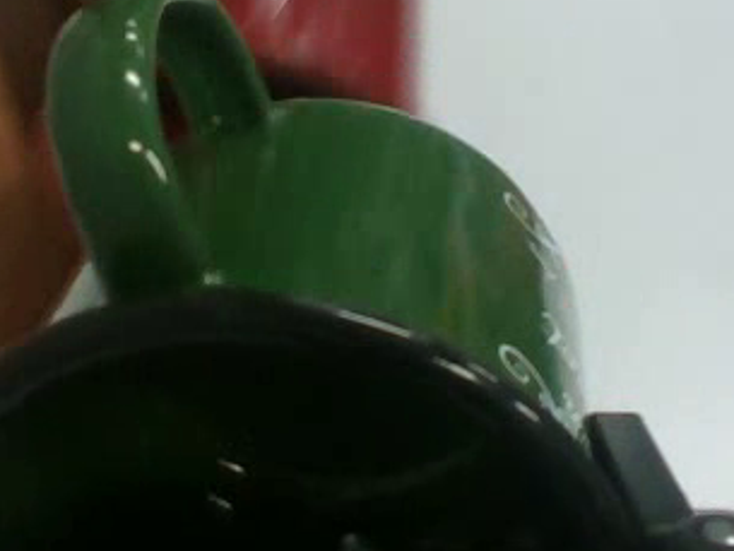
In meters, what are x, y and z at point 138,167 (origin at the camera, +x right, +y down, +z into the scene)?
(-0.020, -0.010, 0.129)

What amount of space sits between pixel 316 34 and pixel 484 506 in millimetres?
195

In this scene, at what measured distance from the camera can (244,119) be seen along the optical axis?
0.180 metres

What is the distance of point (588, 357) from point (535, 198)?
0.056 meters

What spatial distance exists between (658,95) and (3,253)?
0.215 metres

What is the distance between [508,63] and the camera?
19.03 inches

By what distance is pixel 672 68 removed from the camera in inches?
19.01

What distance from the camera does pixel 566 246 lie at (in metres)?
0.447

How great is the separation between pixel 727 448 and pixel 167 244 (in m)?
0.311

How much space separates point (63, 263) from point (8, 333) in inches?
1.03

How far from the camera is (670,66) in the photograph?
48.4 cm

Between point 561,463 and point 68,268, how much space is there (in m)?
0.304

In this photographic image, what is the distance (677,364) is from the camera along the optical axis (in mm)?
426

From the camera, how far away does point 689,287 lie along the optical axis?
17.32 inches

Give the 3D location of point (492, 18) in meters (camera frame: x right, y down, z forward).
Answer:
(0.043, -0.088, 0.494)

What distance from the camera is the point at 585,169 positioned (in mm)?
461

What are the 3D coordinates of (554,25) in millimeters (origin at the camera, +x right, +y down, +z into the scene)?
(64, -85, 493)

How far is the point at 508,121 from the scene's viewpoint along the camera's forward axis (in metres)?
0.471
